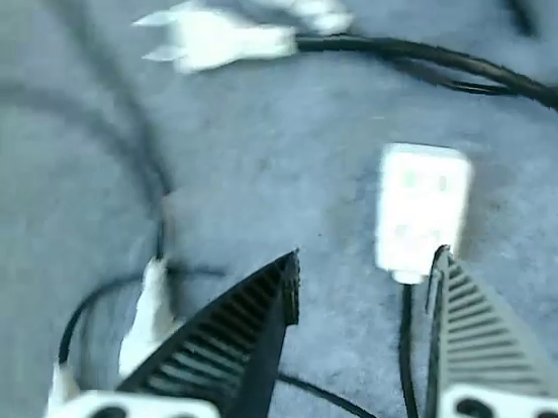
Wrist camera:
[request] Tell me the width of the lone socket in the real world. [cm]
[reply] Approximately 3.3cm
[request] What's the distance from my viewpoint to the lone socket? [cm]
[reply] Approximately 17.0cm
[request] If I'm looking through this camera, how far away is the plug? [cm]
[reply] Approximately 16.3cm
